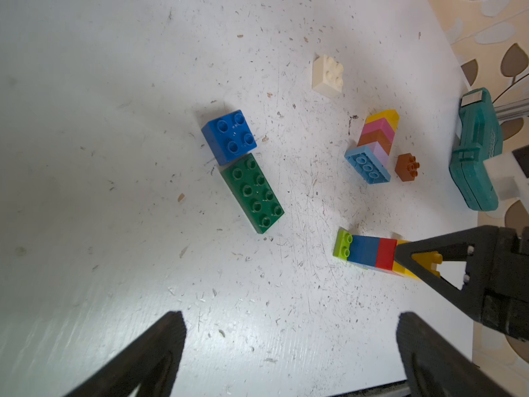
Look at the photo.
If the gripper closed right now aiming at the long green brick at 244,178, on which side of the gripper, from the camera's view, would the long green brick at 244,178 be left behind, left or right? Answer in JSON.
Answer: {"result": "left"}
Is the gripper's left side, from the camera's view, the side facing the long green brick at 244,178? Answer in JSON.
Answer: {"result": "yes"}
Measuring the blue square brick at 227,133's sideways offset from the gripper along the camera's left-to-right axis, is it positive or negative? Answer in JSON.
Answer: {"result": "negative"}
